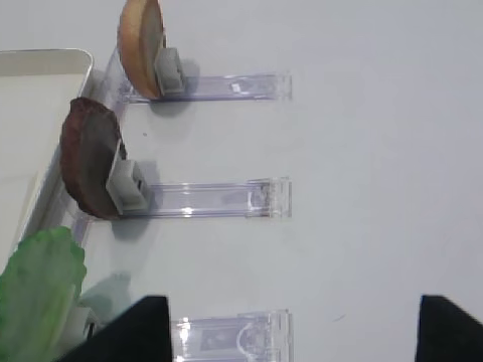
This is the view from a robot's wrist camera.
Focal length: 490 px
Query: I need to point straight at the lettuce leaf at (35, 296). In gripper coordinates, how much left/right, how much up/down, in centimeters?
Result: 14.4 centimeters left, 7.1 centimeters down
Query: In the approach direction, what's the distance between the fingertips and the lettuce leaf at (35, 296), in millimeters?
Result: 141 millimeters
